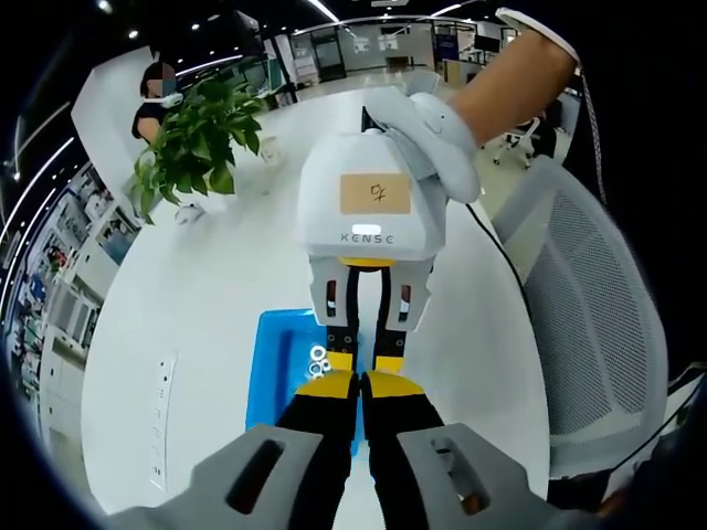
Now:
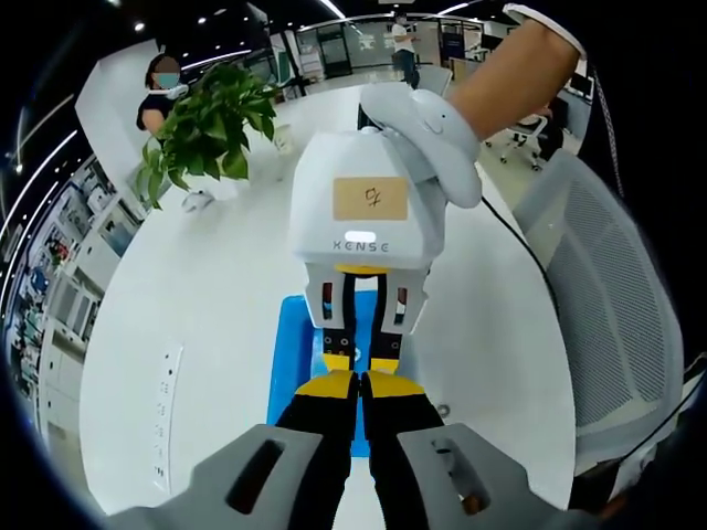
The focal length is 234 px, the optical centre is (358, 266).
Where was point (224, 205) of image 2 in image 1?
[214, 219]
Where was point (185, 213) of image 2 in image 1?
[177, 225]
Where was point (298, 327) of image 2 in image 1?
[276, 340]
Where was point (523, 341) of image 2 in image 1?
[493, 355]
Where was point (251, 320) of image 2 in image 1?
[236, 332]
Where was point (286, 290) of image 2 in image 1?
[264, 306]
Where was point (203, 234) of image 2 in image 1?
[194, 247]
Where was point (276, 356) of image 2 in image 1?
[255, 366]
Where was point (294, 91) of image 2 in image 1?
[286, 97]
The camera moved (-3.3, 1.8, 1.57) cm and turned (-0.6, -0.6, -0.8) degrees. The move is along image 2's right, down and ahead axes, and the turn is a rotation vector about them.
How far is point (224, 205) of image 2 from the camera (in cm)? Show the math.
In image 1: (214, 219)
Lens distortion: too large to triangulate
Depth by eye ≈ 51.8 cm
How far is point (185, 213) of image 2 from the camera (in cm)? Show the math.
In image 1: (177, 225)
Lens distortion: too large to triangulate
Depth by eye ≈ 56.0 cm
